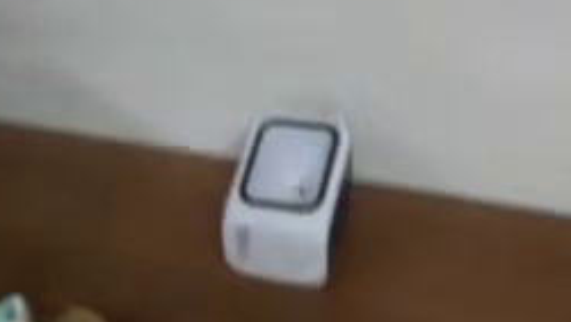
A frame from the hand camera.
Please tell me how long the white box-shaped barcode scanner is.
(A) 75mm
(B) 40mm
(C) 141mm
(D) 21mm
(C) 141mm
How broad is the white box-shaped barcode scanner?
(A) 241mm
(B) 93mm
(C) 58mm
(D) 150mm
(B) 93mm
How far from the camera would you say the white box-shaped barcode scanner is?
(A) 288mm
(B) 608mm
(B) 608mm
